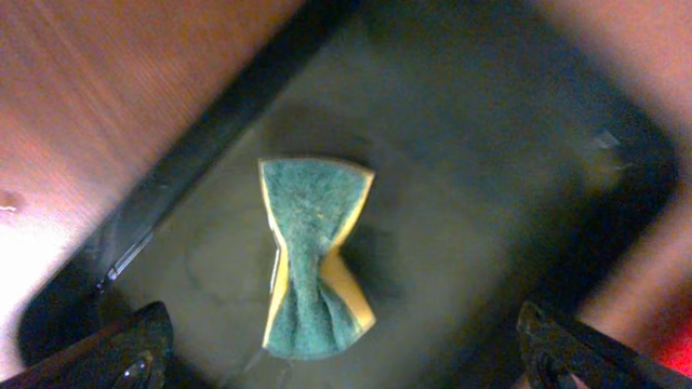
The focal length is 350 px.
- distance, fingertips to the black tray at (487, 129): 14.5 centimeters
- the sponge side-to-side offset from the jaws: 1.4 centimeters left
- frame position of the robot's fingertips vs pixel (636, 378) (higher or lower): higher
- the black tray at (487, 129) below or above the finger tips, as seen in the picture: above
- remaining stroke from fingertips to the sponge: 6.0 centimeters
